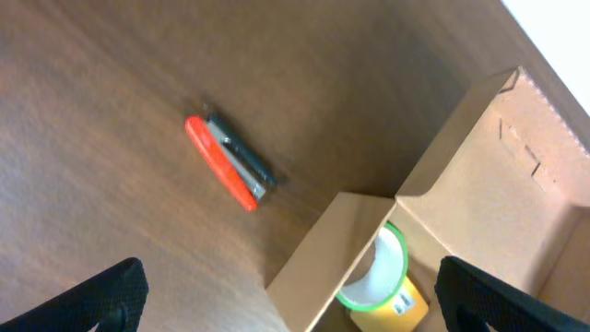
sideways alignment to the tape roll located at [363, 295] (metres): right by 0.071
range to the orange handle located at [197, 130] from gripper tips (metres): 0.207
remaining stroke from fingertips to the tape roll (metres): 0.149
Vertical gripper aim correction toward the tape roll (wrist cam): down
